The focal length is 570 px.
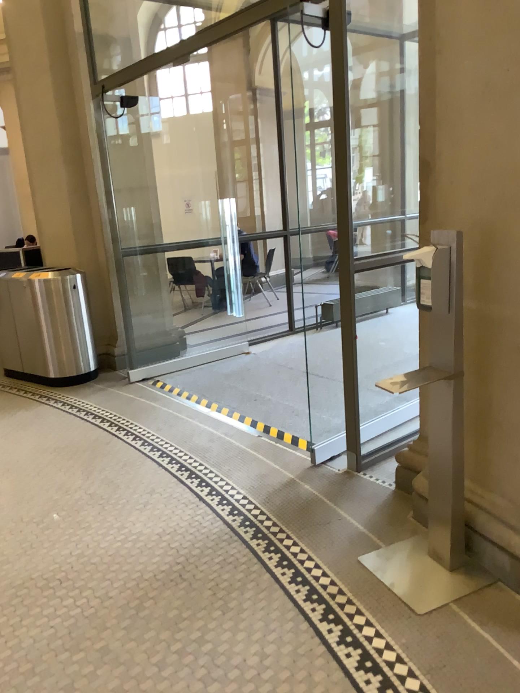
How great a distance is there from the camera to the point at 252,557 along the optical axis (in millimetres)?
2488

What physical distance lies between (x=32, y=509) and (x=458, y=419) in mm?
2220

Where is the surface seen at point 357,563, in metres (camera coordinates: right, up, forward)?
(0.40, -0.91, 2.39)

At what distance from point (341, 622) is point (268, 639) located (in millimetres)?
271

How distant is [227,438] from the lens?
148 inches

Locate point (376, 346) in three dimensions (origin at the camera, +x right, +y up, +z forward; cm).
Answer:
(100, -2, 498)

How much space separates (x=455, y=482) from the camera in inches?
88.4

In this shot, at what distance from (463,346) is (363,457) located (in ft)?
4.00

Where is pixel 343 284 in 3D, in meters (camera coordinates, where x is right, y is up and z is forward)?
(0.42, 0.31, 2.94)

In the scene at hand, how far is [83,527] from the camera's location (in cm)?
282

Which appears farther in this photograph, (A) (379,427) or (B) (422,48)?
(A) (379,427)

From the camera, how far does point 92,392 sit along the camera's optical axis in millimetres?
4930

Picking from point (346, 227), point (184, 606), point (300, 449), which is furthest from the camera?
point (300, 449)

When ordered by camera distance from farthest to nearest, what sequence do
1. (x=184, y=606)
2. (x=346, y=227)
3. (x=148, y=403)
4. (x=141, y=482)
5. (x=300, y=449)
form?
(x=148, y=403) → (x=300, y=449) → (x=141, y=482) → (x=346, y=227) → (x=184, y=606)

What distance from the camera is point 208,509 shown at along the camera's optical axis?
9.55 feet

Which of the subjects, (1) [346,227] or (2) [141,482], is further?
(2) [141,482]

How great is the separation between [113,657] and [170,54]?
11.4 feet

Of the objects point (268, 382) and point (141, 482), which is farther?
point (268, 382)

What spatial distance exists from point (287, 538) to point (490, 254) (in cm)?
150

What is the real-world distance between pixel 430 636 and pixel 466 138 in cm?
178

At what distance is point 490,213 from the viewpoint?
208cm

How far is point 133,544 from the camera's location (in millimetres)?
2654

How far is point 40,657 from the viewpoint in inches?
79.4
